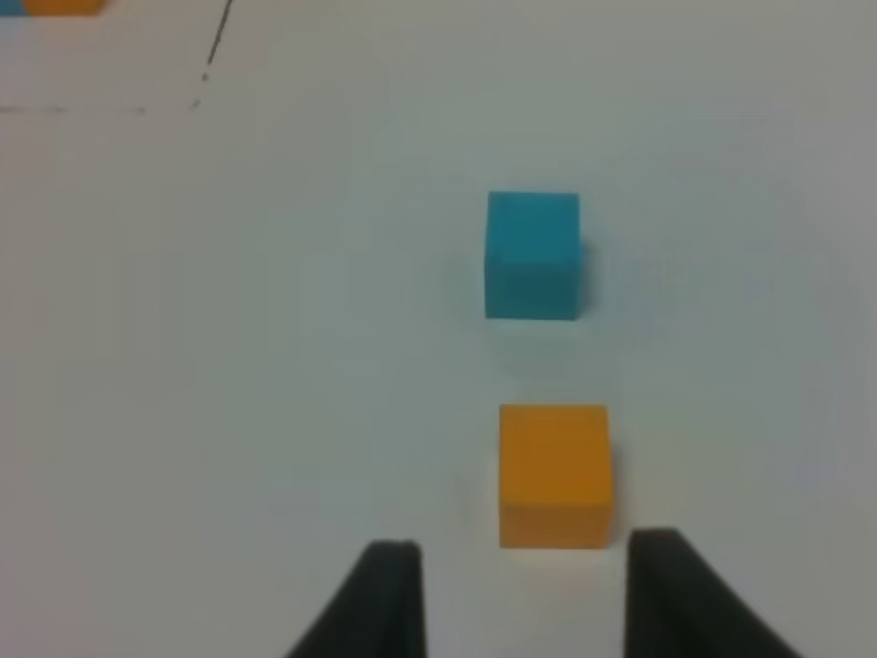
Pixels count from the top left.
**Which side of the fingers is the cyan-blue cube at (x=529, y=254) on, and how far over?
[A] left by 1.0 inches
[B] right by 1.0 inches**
B

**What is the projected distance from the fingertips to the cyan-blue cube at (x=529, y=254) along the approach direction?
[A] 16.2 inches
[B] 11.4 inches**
B

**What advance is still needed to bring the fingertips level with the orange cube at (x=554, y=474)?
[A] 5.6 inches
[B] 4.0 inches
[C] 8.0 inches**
C

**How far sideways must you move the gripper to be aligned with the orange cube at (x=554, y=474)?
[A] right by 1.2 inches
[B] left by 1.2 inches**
A

